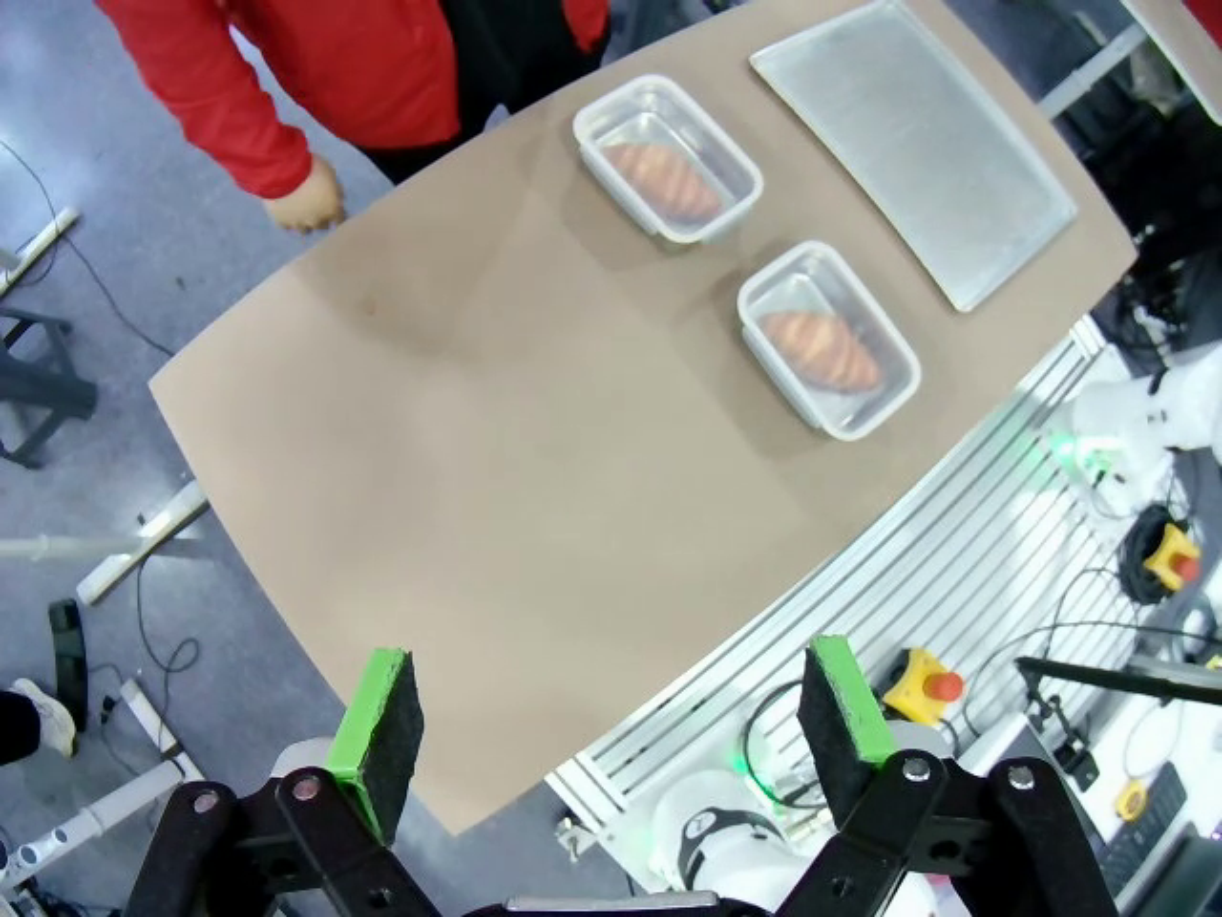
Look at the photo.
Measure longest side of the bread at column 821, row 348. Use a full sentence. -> End to end, the bread at column 821, row 348 spans about 11 cm.
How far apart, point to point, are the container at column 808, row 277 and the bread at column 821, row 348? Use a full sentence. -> The direct distance between the container at column 808, row 277 and the bread at column 821, row 348 works out to 10 cm.
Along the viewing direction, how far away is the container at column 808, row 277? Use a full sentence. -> In this image, the depth of the container at column 808, row 277 is roughly 72 cm.
